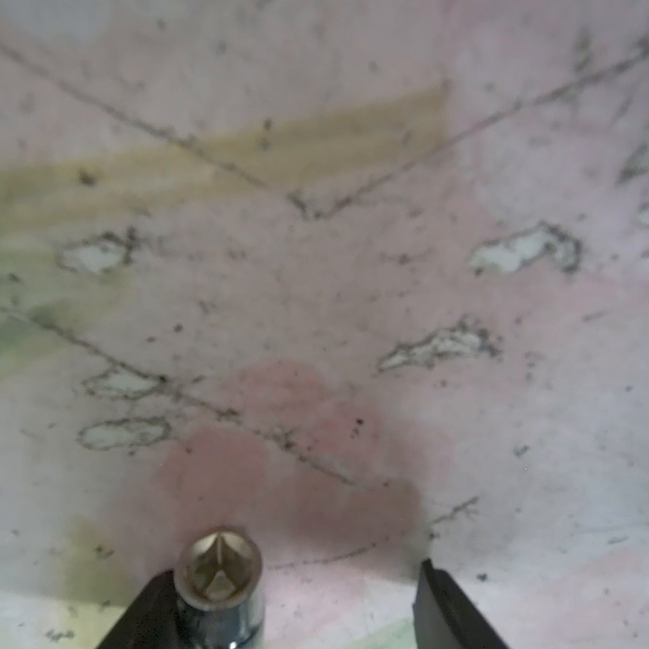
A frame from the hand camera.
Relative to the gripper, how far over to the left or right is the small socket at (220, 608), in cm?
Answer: left by 1.5 cm
